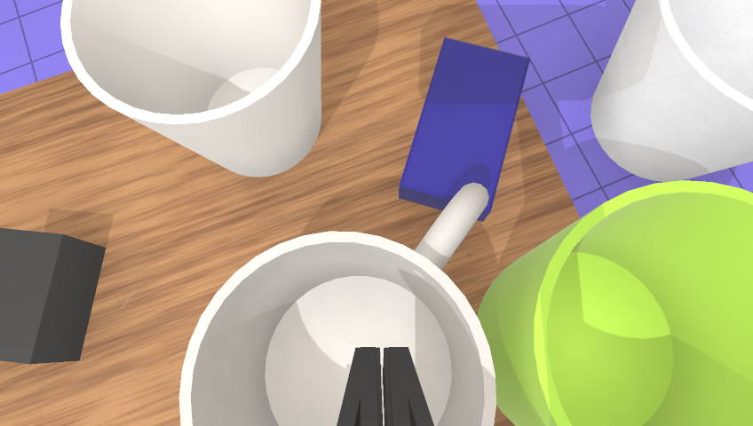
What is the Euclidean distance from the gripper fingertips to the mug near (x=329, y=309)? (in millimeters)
99 mm

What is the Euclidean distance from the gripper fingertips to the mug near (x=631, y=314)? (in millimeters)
137 mm

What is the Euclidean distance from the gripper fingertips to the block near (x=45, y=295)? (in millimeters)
146 mm

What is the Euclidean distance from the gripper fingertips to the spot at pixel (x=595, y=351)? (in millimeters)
126 mm

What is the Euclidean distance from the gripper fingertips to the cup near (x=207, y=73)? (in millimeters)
165 mm

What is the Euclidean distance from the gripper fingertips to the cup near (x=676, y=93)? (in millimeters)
124 mm

